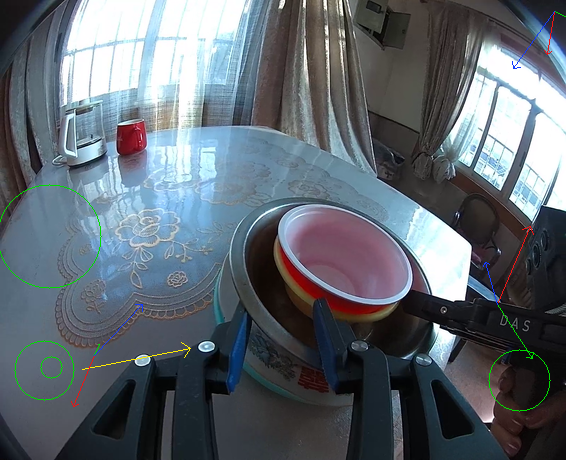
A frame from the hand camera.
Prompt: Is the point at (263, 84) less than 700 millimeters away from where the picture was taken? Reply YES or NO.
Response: NO

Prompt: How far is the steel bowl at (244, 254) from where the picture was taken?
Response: 136 millimeters

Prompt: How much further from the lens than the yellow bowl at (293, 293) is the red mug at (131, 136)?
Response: 261 millimeters

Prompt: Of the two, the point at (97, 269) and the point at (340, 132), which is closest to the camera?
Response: The point at (97, 269)

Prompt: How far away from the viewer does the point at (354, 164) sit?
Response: 1405 millimeters

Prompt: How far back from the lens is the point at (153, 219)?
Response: 262 millimeters

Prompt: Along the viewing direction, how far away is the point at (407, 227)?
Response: 395 millimeters

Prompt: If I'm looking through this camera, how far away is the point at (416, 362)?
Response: 63 millimeters

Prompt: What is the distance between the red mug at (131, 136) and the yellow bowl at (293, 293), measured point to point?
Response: 560 millimeters

